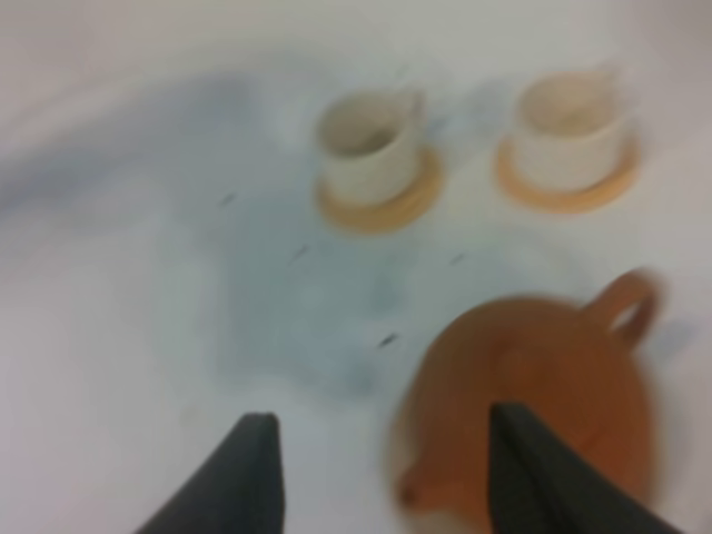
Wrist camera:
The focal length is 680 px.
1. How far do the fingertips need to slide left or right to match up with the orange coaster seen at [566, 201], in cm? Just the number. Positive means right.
+11.1
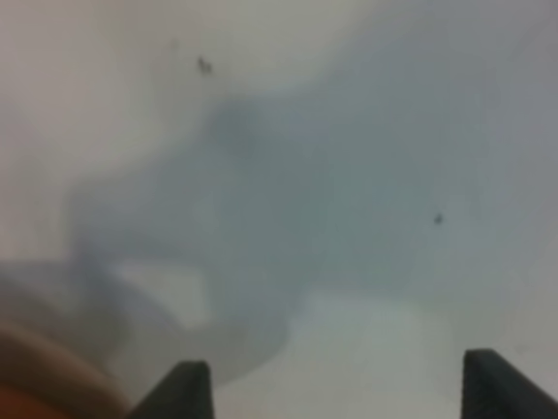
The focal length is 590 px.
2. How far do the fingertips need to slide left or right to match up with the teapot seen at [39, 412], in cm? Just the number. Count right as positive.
-7.2
